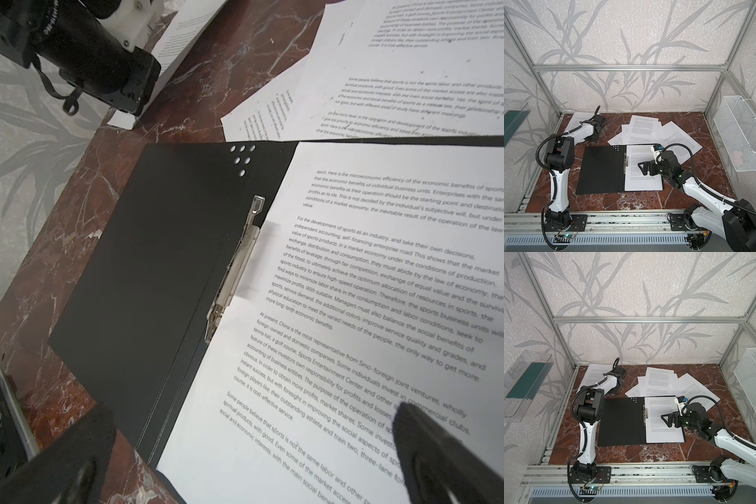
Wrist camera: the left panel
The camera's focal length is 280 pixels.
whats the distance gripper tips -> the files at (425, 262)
That's about 154 mm.
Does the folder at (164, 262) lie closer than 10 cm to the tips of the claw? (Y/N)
N
